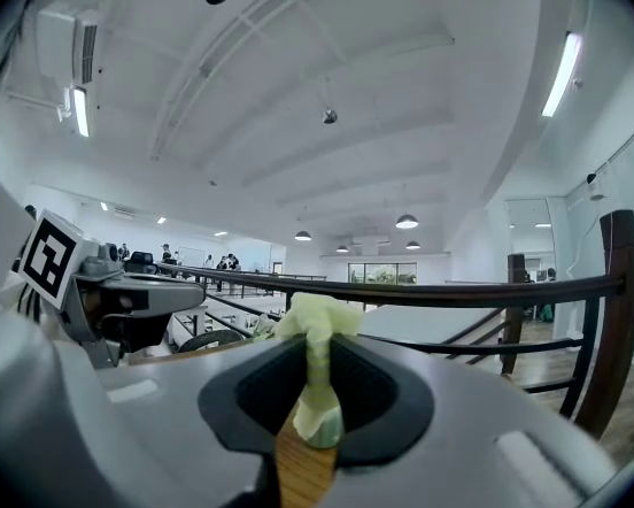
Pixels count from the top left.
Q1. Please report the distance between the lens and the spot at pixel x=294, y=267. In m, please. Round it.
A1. roughly 6.65 m

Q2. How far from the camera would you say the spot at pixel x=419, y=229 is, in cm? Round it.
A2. roughly 613 cm

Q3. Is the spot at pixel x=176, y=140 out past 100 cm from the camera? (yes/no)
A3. yes

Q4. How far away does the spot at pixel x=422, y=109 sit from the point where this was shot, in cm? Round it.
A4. roughly 222 cm

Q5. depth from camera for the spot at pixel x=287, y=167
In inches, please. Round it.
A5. roughly 164 in

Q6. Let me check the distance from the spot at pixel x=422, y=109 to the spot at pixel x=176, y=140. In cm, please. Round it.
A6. roughly 502 cm

